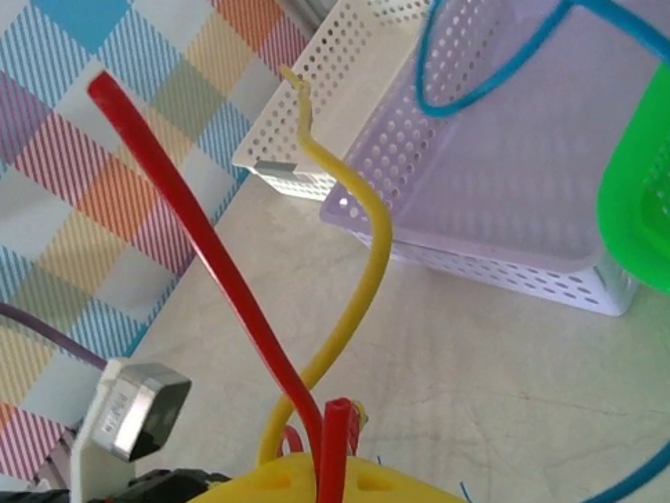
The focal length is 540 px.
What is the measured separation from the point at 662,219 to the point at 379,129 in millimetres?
266

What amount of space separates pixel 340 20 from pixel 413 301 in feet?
1.41

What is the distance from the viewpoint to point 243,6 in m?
0.82

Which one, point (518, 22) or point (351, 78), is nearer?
point (518, 22)

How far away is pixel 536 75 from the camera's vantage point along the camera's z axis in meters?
0.53

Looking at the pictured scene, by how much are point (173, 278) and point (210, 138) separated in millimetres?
217

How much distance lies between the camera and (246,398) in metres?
0.54

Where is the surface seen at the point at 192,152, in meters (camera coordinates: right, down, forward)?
(-0.210, -0.145, 0.803)

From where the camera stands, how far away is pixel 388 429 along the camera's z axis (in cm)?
41.8

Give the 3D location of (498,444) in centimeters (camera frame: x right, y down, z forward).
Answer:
(10.9, 12.9, 36.0)

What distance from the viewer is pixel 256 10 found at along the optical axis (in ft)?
2.75

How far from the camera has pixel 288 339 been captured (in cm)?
55.0

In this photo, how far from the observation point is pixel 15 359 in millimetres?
681

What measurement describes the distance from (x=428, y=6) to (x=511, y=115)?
0.766 ft

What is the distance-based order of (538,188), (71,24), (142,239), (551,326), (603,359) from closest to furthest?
(603,359) < (551,326) < (538,188) < (71,24) < (142,239)

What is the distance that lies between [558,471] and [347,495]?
0.30 m

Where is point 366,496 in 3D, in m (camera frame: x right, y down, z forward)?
(0.004, 0.034, 0.074)

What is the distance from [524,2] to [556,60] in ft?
0.32

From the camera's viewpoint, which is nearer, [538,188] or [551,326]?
[551,326]

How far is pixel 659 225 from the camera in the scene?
0.31 metres

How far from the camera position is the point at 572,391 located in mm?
350

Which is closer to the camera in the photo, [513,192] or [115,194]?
[513,192]

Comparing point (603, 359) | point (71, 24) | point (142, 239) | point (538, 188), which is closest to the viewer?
point (603, 359)
